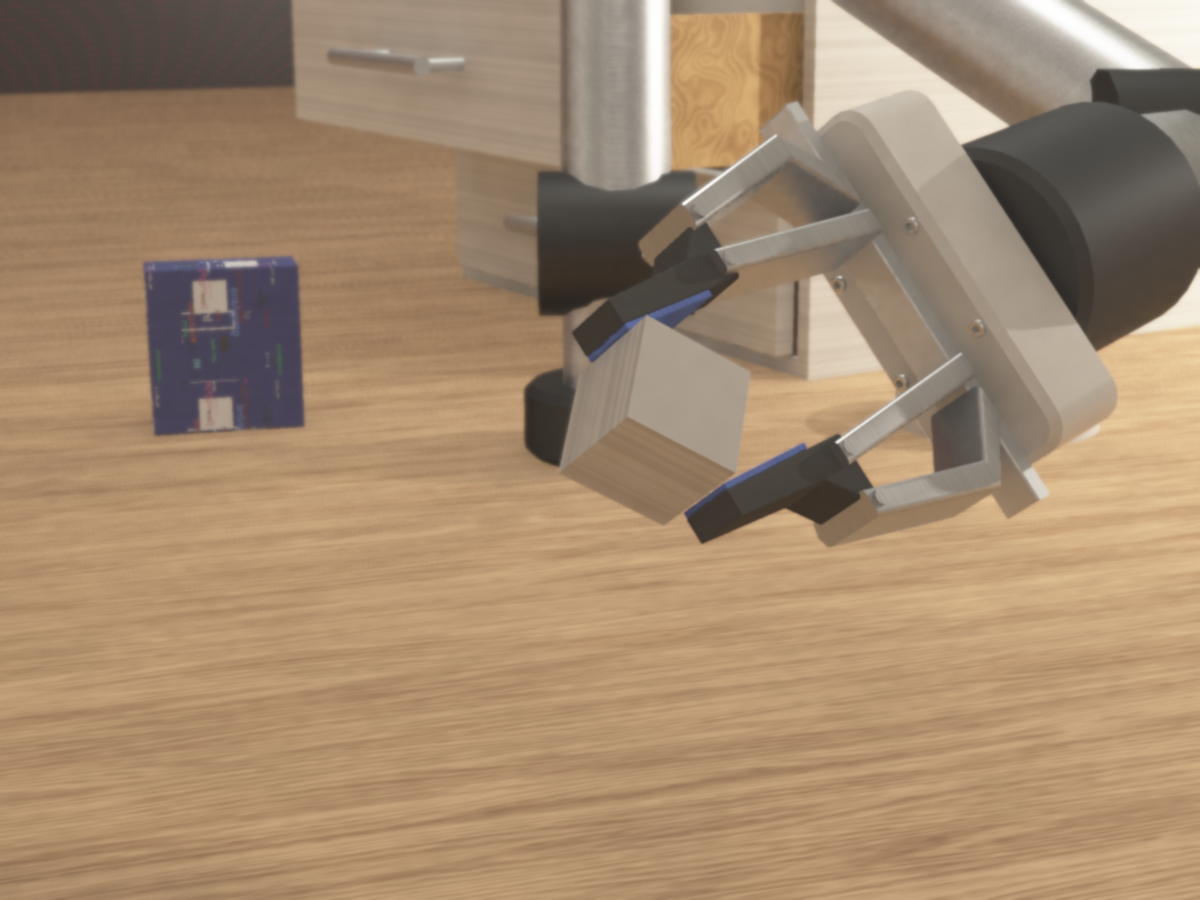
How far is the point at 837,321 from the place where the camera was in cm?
114.1

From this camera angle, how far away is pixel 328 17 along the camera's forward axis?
130.9 centimetres

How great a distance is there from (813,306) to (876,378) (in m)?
0.056

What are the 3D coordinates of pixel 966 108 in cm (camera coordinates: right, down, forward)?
(21.0, -19.6, 115.7)

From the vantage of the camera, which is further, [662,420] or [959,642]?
[959,642]

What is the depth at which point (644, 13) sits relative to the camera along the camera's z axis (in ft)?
3.073

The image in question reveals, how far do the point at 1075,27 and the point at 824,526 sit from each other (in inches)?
11.02

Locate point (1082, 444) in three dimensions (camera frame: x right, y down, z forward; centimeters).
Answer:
(23.7, -0.3, 99.5)

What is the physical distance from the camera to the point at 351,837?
1.853 feet

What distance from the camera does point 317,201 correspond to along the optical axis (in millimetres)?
1906

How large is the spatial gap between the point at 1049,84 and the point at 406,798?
340 millimetres

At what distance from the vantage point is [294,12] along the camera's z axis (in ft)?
4.446

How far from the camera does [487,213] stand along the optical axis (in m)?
1.415

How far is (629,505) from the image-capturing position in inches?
19.78

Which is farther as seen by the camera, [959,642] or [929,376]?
[959,642]

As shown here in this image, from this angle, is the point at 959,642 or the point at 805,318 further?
the point at 805,318

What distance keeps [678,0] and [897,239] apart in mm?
786
